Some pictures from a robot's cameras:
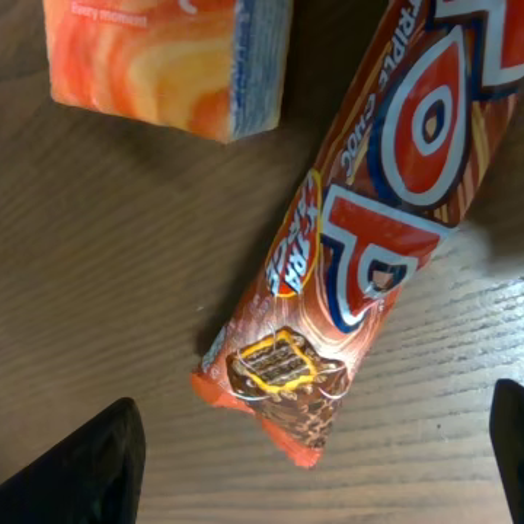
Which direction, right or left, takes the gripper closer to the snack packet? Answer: right
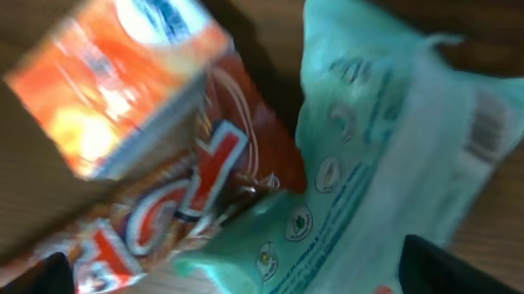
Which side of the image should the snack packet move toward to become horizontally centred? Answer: right
